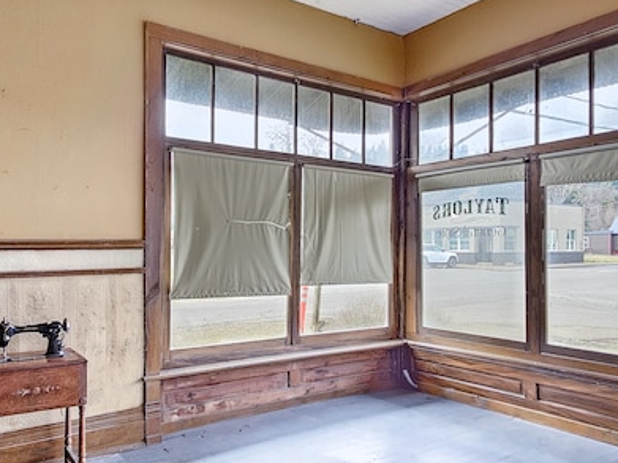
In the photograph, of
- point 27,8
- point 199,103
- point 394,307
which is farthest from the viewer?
point 394,307

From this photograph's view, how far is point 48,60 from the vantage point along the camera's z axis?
3208 mm

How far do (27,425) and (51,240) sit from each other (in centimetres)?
113

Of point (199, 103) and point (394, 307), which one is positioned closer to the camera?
point (199, 103)

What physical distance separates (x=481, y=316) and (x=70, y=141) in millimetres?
3496

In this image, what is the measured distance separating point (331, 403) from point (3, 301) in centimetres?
268

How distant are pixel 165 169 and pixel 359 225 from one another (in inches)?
74.8

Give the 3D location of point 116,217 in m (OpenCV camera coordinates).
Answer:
(-1.29, -0.09, 3.44)

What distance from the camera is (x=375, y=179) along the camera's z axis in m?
4.95

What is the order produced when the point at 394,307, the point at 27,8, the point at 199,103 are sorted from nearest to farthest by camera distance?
the point at 27,8
the point at 199,103
the point at 394,307

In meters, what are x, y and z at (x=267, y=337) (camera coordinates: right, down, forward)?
(-0.35, 0.88, 4.28)

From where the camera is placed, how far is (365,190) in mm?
4875

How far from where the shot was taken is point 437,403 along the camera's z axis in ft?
14.7

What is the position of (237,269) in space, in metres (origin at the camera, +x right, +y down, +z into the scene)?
(-0.56, 0.30, 4.03)

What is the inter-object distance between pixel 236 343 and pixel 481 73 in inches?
119

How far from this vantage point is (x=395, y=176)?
5128 mm

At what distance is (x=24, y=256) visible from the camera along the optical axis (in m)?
3.07

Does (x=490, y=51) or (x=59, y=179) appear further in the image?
(x=490, y=51)

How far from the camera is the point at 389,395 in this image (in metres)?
4.70

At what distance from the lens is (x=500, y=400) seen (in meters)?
4.25

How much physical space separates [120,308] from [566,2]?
3.85 meters

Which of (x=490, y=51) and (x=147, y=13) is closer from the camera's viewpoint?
(x=147, y=13)

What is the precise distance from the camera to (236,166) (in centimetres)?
404
